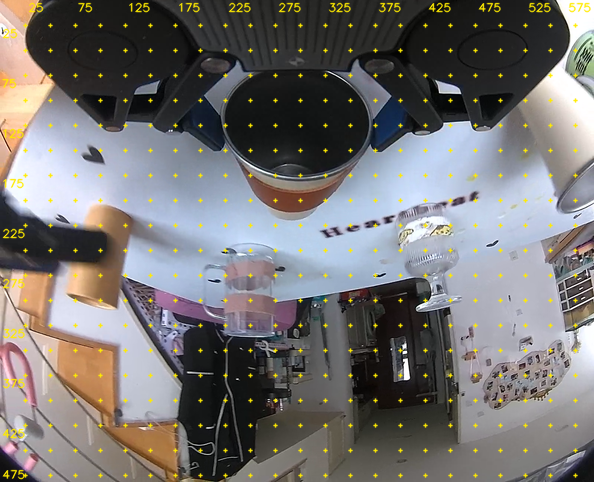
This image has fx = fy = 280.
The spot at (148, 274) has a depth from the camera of 0.511 m.
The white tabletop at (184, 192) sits 0.274 m from the camera.
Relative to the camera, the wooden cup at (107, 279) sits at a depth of 0.256 m.
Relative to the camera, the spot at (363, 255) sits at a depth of 0.449 m.
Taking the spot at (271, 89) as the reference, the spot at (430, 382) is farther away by 3.050 m.
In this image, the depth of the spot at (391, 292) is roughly 3.909 m.
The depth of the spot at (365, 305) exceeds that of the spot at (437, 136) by 3.309 m.
